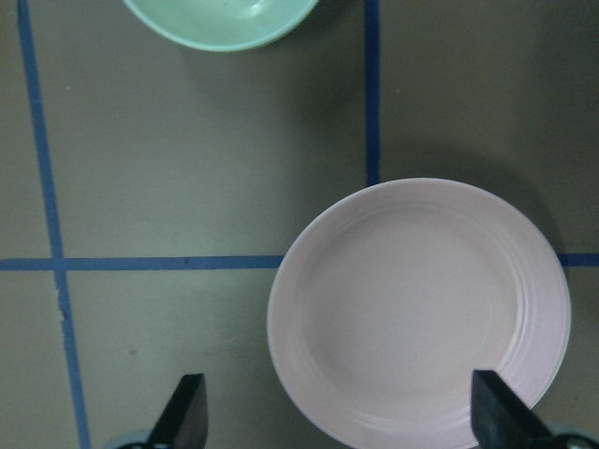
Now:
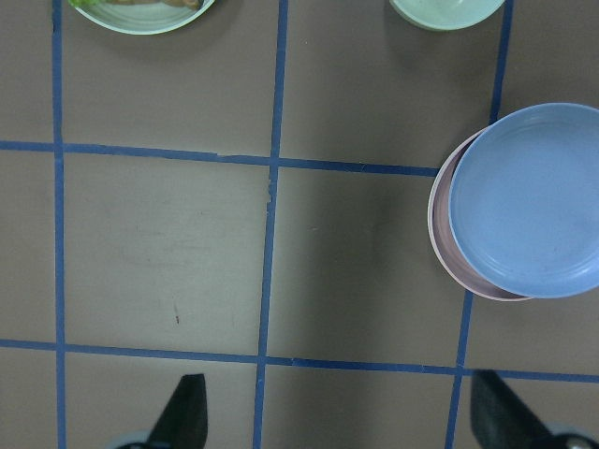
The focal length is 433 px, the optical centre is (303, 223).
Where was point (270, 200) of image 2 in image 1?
[63, 318]
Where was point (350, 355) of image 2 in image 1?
out of view
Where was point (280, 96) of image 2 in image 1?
[48, 173]
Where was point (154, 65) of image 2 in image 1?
out of view
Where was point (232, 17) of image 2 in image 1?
out of view
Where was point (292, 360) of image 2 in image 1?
out of view
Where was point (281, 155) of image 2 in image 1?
[66, 255]
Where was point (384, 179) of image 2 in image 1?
[218, 276]
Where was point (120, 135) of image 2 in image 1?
out of view
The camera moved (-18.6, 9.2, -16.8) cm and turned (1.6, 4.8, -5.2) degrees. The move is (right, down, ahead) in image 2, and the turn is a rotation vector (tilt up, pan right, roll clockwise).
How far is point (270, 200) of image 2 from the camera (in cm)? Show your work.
In image 1: (63, 318)
Lens distortion: small
Without the rotation = (63, 318) rotated by (-1.6, -4.8, 5.2) degrees = (3, 311)
Disparity in x = 3 - 270 = -267 px
Pixels from centre = 3 - 303 = -300 px
Depth = (focal length · move right - pixels from centre · move ahead) / disparity = (433 · (-18.6) - (-300) · (-16.8)) / (-267) = (-8053.8 - 5040) / (-267) = -13093.8 / (-267) = 49.0 cm
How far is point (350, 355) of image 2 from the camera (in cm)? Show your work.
In image 1: out of view, so can't triangulate
Depth ≈ 51.9 cm
